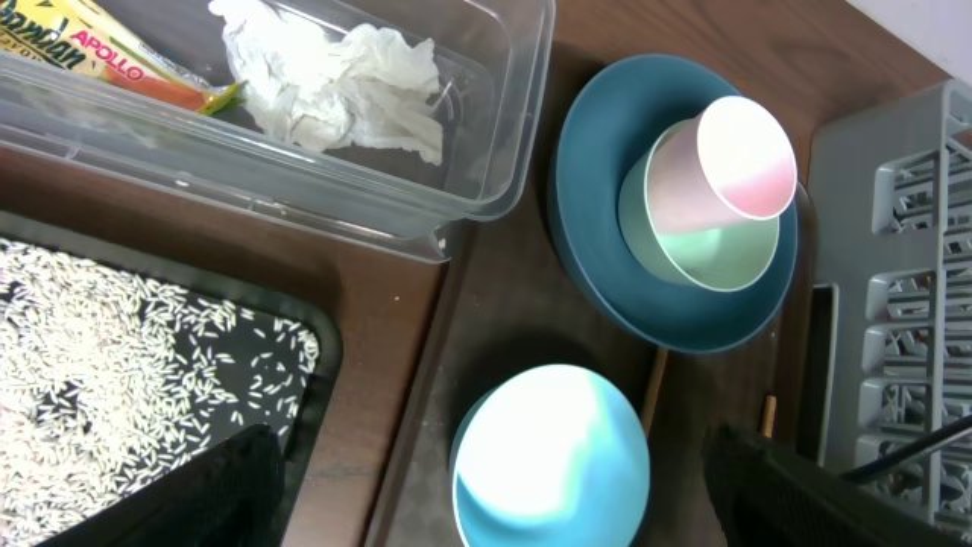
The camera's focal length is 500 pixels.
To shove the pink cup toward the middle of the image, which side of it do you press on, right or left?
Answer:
right
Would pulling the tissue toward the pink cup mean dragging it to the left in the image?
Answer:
no
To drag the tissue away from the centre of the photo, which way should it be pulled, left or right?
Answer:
left
